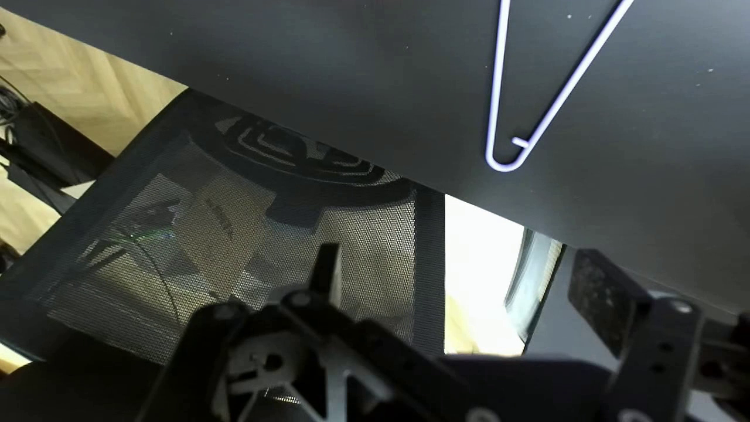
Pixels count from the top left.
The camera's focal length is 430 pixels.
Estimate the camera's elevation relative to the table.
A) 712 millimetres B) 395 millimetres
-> B) 395 millimetres
